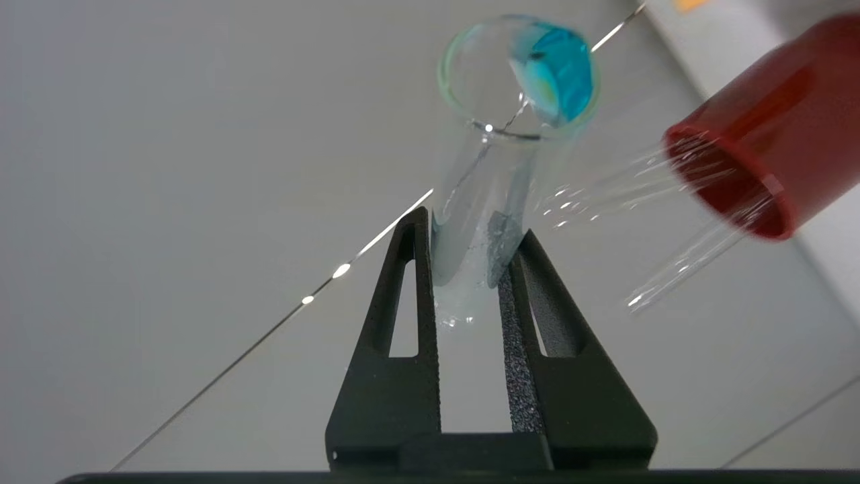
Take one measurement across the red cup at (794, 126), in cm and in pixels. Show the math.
Real size ≈ 7.6 cm
Opposite edges: (749, 68), (845, 192)
Apparent size = sqrt((845 - 749)^2 + (192 - 68)^2) = 157 px
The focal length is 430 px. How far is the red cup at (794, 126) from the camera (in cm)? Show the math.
Distance = focal length * real size / apparent size = 430 * 7.6 / 157 = 20.8 cm
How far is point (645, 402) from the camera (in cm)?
43.4
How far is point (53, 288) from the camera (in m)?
0.412
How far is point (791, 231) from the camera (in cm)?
21.4
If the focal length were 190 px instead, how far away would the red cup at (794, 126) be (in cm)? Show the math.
Distance = focal length * real size / apparent size = 190 * 7.6 / 157 = 9.2 cm
